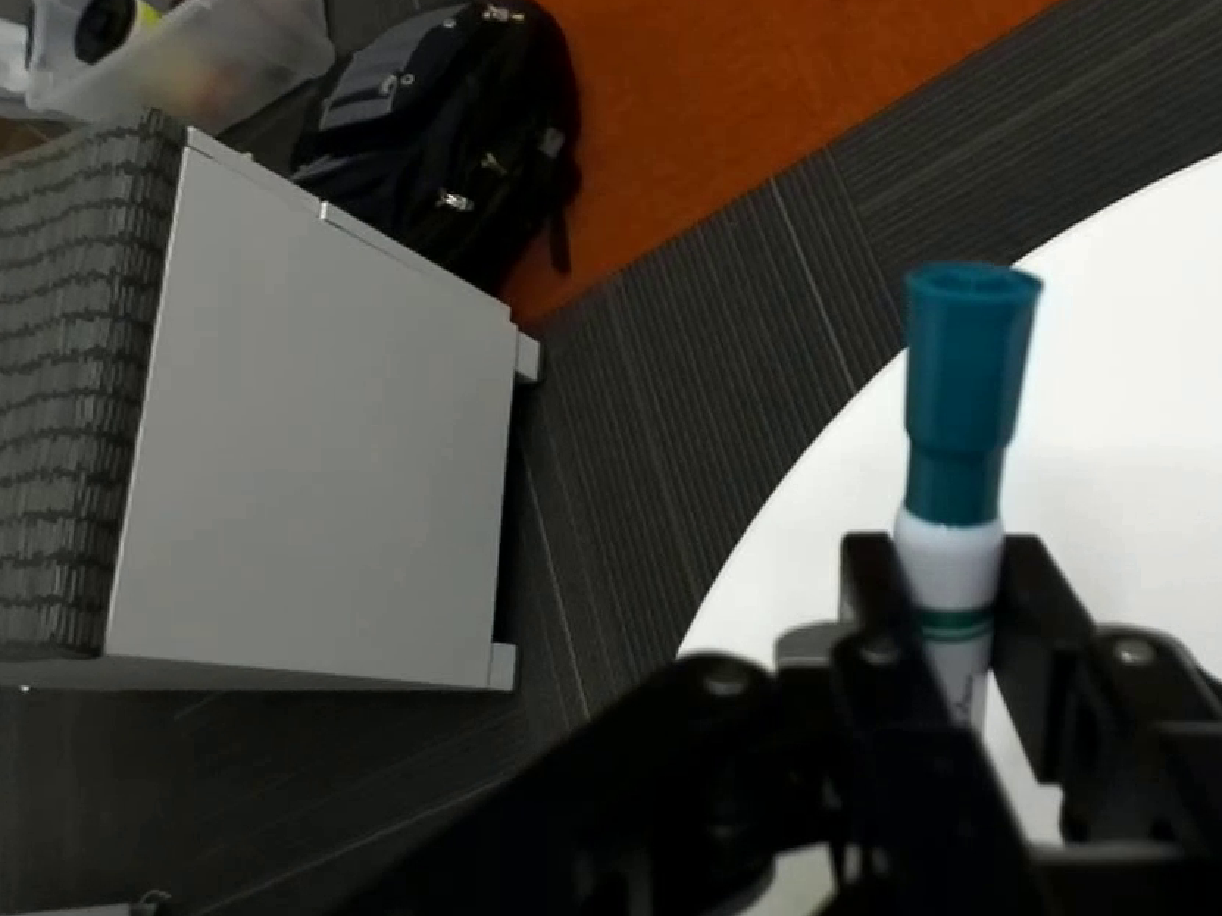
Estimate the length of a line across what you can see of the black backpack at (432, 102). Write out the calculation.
Actual span ~ 34.3 cm
Edges: (349, 55), (577, 185)
Span in pixels = sqrt((577 - 349)**2 + (185 - 55)**2) = 262 px
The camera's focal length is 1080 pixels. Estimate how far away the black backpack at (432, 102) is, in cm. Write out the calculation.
Distance = focal length * actual span / span in pixels = 1080 * 34.3 / 262 = 141.4 cm
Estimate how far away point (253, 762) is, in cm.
142.2
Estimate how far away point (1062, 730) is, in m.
0.137
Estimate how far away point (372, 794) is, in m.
1.321
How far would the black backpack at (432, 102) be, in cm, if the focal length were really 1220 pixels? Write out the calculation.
Distance = focal length * actual span / span in pixels = 1220 * 34.3 / 262 = 159.7 cm
